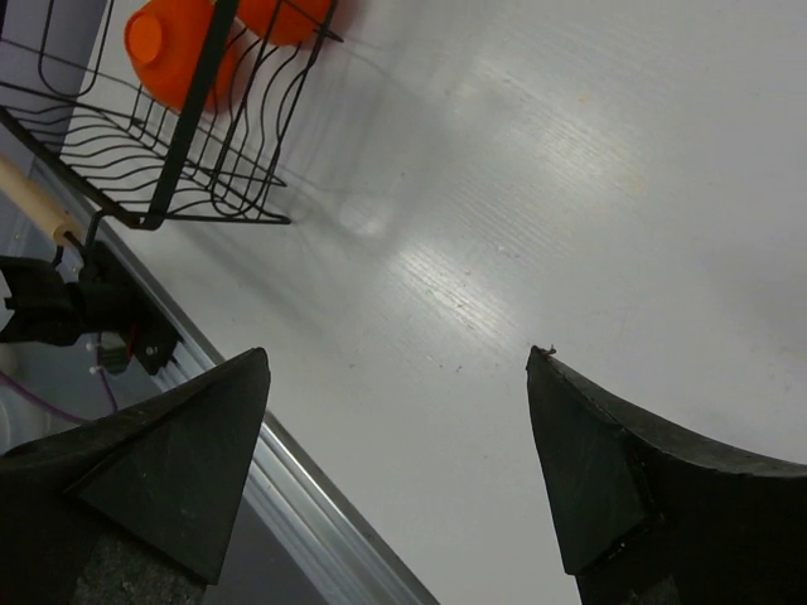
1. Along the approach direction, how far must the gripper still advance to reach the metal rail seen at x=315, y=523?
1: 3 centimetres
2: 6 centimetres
2
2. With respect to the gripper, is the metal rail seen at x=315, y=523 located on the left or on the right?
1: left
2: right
1
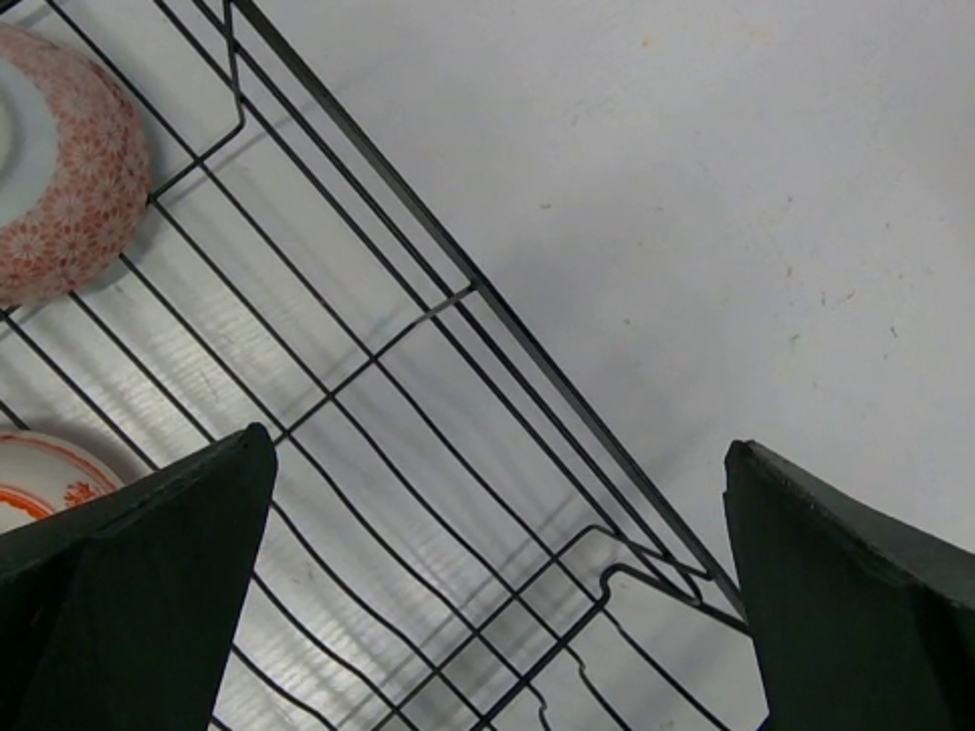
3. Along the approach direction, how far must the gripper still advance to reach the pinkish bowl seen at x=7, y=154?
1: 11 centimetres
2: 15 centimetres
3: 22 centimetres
2
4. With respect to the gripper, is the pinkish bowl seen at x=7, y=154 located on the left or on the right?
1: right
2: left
2
